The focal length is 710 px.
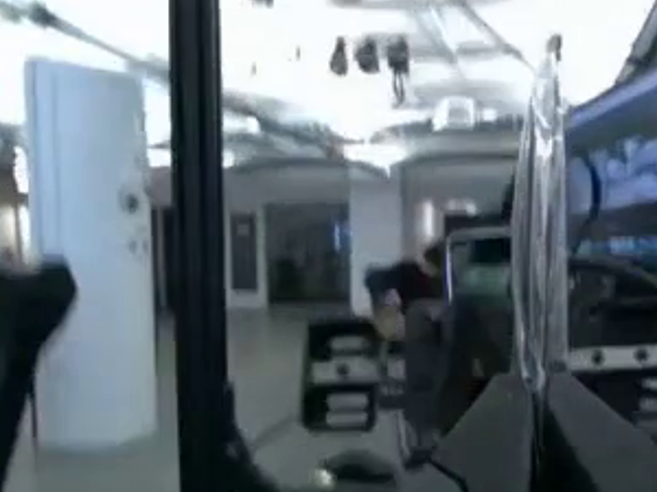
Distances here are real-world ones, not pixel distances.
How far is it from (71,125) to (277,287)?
4.930 ft

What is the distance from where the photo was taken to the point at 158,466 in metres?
4.016

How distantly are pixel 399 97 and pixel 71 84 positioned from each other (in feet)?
6.332

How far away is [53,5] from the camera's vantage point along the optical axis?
4.487 metres

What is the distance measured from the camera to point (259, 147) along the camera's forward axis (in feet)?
15.778

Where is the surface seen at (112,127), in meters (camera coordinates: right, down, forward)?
(-1.148, -0.641, 4.243)

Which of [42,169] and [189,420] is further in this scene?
[42,169]

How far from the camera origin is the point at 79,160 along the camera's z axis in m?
4.192

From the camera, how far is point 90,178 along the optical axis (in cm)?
420.5

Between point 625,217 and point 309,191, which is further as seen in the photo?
point 309,191

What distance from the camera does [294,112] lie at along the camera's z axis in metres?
4.876

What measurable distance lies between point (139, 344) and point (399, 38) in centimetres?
251.3

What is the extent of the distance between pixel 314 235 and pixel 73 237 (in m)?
1.399

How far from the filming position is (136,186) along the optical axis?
434.6 centimetres

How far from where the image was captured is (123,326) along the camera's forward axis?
4.311 m

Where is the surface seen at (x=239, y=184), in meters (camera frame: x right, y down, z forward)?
(-0.541, -0.389, 4.816)

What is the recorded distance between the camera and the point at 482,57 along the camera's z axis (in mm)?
4694

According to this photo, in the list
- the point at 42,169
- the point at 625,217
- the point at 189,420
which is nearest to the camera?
the point at 189,420

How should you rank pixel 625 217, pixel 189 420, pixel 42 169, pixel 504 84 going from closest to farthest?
1. pixel 189 420
2. pixel 625 217
3. pixel 42 169
4. pixel 504 84

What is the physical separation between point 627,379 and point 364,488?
77.0 centimetres

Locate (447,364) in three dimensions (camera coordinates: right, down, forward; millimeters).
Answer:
(49, 49, 288)

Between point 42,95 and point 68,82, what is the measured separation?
0.154m

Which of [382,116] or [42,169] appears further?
[382,116]
